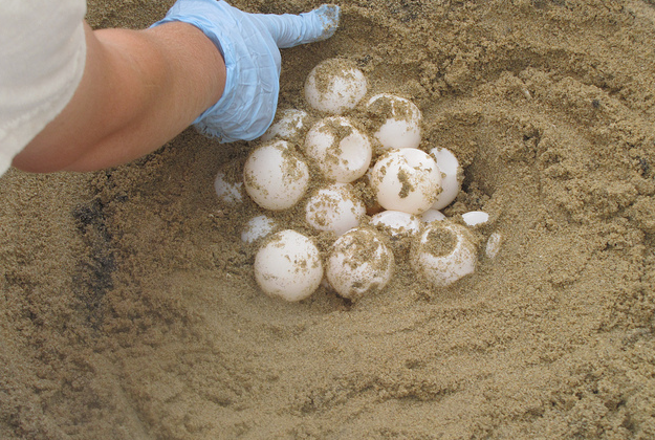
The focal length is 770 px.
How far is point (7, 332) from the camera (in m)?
0.401
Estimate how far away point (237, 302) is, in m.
0.465
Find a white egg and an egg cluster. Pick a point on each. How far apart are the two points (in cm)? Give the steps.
White egg: pixel (288, 266), depth ≈ 45.4 cm
Egg cluster: pixel (339, 197), depth ≈ 48.3 cm
Difference in the image plane ≈ 5.1 cm
Depth difference = 48.3 - 45.4 = 2.9 cm
Straight-line distance = √(difference in the image plane² + depth difference²) = √(5.1² + 2.9²) = 5.9 cm
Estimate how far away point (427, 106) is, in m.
0.531
